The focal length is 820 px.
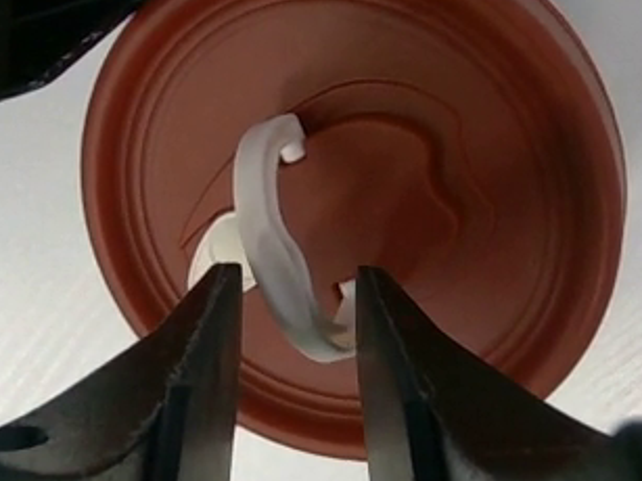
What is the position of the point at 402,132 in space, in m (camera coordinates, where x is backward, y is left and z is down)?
(-0.155, -0.015, -0.021)

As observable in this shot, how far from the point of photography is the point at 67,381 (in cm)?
27.7

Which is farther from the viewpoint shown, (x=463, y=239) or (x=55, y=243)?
(x=55, y=243)

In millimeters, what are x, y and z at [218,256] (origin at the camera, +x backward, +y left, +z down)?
(-171, 21, 3)

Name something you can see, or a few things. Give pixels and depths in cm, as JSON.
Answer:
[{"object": "white curl handle", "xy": [258, 212], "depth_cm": 14.6}]

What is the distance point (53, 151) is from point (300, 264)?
0.13 metres

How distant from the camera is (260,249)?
14.5 centimetres

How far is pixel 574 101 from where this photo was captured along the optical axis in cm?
14.5

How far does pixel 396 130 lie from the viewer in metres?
0.15

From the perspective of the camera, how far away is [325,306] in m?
0.17

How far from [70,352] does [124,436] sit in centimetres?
21.0

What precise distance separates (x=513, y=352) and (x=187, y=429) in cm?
10.0

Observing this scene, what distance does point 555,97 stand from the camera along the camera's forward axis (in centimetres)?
14.5

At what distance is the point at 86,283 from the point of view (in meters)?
0.26

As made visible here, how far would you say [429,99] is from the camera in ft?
0.50

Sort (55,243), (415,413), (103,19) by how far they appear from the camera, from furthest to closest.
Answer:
(55,243) > (103,19) > (415,413)

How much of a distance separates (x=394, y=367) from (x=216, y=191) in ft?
0.27

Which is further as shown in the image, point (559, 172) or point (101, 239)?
point (101, 239)
